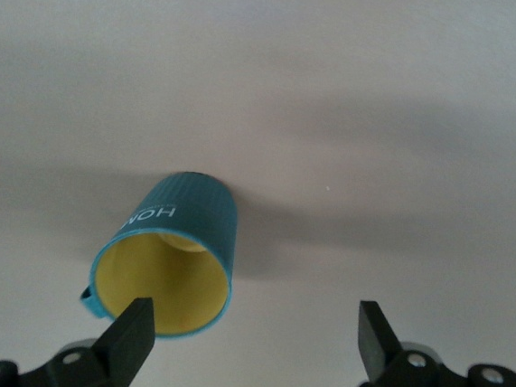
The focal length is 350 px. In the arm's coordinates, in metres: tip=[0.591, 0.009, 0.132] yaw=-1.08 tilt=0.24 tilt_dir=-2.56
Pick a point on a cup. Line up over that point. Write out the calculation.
Cup: at (170, 255)
Going straight down, the gripper lands at: (263, 196)
Error right in the picture ≈ -0.079 m
Error up in the picture ≈ -0.046 m
Picture right, in the arm's axes = (cos(yaw), sin(yaw)) = (cos(-1.08), sin(-1.08)) = (0.471, -0.882)
Picture up, in the arm's axes = (-sin(yaw), cos(yaw)) = (0.882, 0.471)
Move = error right × picture right + error up × picture up = -0.079 × (0.471, -0.882) + (-0.046) × (0.882, 0.471) = (-0.078, 0.048) m
New position = tip + move = (0.591, 0.009) + (-0.078, 0.048) = (0.513, 0.057) m
Length of the move = √((-0.078)² + 0.048²) = 0.092 m
Already lined up (within 0.02 m)? 0.092 ≥ 0.02, so no
